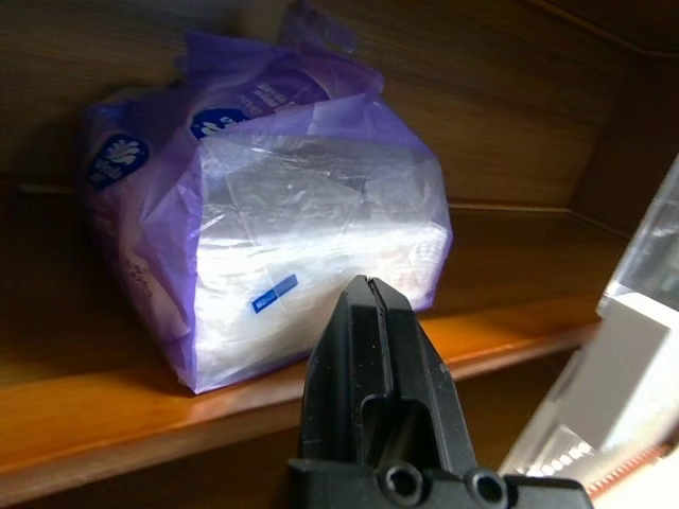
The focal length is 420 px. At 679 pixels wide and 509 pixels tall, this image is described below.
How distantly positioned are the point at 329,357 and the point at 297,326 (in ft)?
0.134

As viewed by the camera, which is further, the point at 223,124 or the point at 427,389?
the point at 223,124

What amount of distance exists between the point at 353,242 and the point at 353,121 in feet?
0.127

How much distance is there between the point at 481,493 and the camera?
0.207 feet

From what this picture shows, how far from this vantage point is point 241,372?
0.112 meters

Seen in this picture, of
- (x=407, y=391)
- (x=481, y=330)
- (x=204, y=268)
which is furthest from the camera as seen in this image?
(x=481, y=330)

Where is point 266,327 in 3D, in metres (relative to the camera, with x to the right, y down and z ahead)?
(-0.020, 0.020, 0.115)

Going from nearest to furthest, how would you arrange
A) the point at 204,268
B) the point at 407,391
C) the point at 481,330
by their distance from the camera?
1. the point at 407,391
2. the point at 204,268
3. the point at 481,330

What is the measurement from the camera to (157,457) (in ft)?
0.344

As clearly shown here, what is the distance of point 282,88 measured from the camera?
15.4cm

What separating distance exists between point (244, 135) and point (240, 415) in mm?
71

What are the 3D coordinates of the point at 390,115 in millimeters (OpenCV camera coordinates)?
(17, -47, 139)

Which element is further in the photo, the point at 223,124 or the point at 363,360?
the point at 223,124

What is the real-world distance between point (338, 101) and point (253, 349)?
77mm

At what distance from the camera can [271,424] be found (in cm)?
11.2

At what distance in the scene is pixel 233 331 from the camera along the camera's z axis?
115 mm

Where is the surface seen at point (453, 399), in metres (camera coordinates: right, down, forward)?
(0.021, 0.026, 0.076)

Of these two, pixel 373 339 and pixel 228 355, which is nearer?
pixel 373 339

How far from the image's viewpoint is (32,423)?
0.099m

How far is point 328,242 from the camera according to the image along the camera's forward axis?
0.113 meters

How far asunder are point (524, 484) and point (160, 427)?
81mm

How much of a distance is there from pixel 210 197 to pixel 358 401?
0.059 m

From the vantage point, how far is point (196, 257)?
99 millimetres
